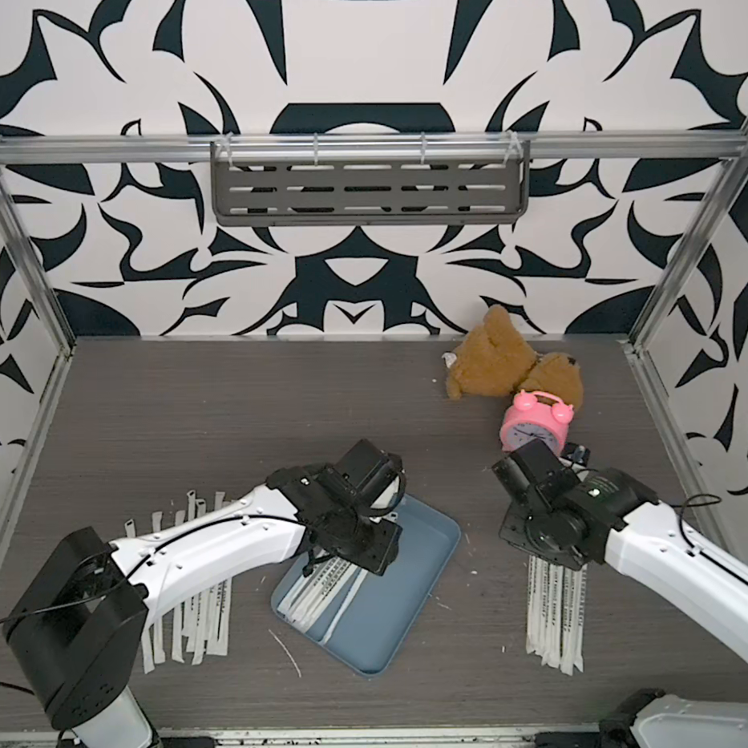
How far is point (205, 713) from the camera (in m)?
0.81
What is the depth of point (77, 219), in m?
1.06
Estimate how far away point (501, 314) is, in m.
1.10
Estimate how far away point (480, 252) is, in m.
1.13
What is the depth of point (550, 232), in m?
1.09
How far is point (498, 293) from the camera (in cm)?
120.1
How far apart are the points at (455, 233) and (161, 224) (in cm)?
52.5
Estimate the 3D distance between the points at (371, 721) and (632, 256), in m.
0.92
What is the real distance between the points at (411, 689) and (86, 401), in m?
0.75
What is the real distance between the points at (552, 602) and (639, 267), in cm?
65.8
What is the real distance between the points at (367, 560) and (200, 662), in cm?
29.2
